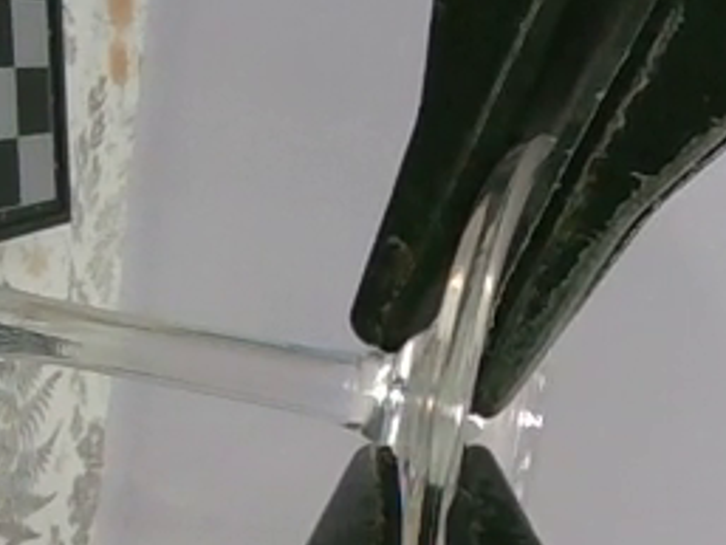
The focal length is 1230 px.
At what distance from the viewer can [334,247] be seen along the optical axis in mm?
803

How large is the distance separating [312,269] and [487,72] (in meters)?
0.67

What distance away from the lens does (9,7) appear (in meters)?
0.63

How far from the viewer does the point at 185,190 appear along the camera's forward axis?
0.83 metres

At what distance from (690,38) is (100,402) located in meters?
0.70

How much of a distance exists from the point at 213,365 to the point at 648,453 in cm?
62.2

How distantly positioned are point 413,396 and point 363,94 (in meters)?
0.69

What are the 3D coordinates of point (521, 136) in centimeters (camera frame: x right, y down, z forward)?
(1.8, -1.6, 14.1)

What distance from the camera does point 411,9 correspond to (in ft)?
2.67

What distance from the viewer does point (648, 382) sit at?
744 mm

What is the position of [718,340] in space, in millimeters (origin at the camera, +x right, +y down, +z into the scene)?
(219, 42, 737)

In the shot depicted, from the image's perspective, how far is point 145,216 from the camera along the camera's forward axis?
83.7 centimetres

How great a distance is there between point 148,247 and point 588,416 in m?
0.32

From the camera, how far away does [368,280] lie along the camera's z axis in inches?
5.79

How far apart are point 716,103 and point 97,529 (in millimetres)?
719

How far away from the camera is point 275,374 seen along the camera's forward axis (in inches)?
5.98

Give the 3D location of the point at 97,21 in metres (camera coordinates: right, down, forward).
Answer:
(-0.162, -0.154, 0.766)

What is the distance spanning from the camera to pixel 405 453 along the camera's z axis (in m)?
0.13
